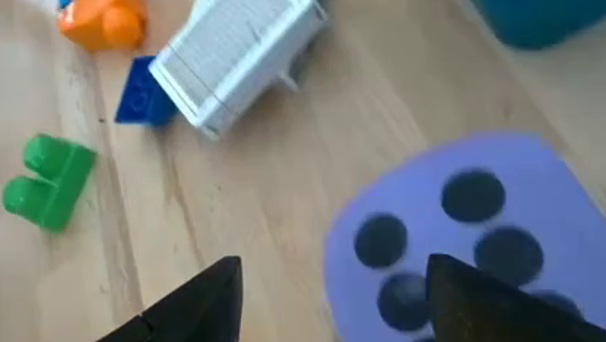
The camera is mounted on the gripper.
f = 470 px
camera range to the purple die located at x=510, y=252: 12.2 centimeters
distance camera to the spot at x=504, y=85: 22.0 centimeters
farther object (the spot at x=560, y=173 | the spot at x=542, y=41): the spot at x=542, y=41
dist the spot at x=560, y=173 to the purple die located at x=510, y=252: 2.5 centimeters
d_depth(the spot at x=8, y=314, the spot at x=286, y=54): 7.4 centimeters
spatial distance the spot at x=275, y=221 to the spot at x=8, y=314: 22.7 centimeters
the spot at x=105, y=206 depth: 31.6 centimeters
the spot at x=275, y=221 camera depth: 25.1 centimeters
